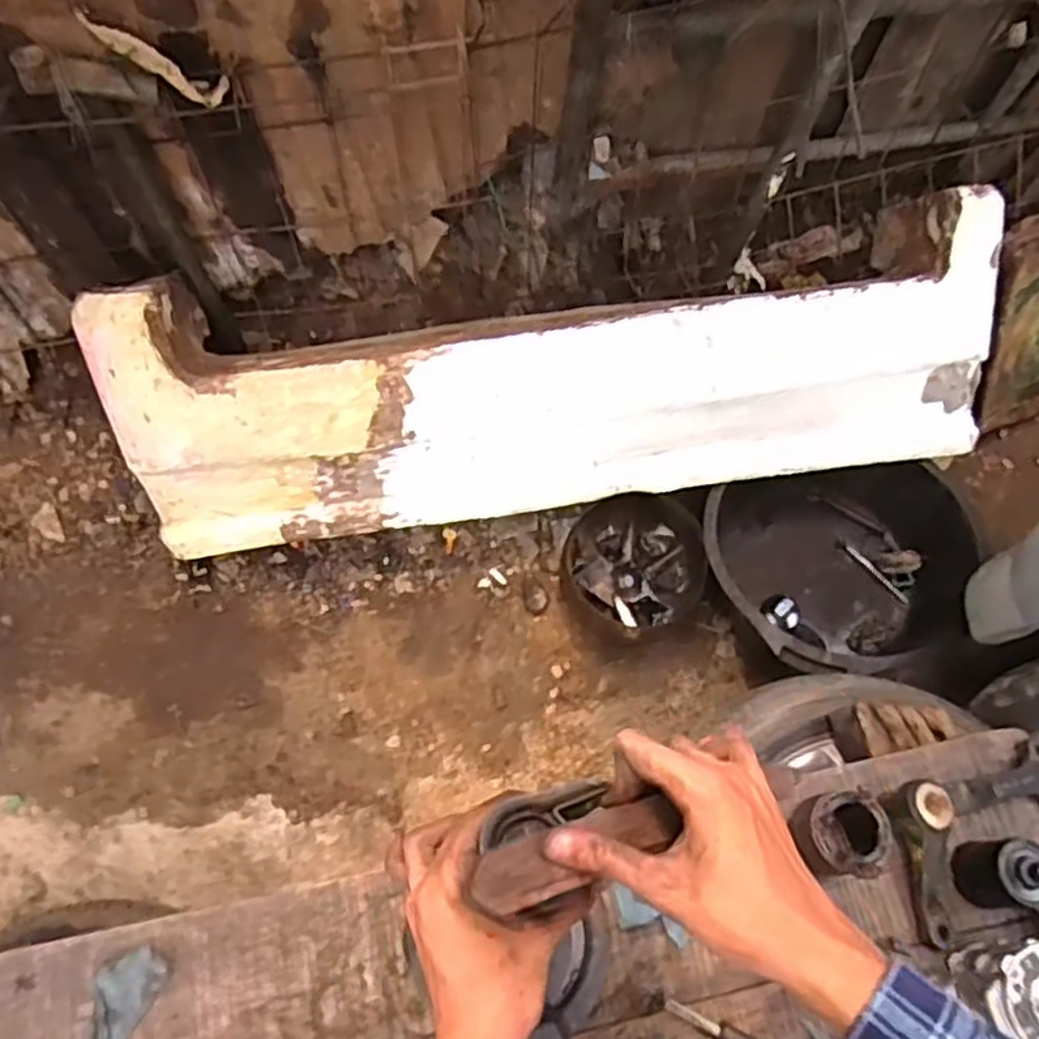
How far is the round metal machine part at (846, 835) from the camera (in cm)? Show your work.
Opposite edges: (790, 828), (891, 829)
True size ~ 9.7 cm
Size in the image = sqrt((891 - 790)**2 + (829 - 828)**2) = 101 px
Focal length ~ 820 px
Depth = focal length * true size / size in the image = 820 * 9.7 / 101 = 78.8 cm
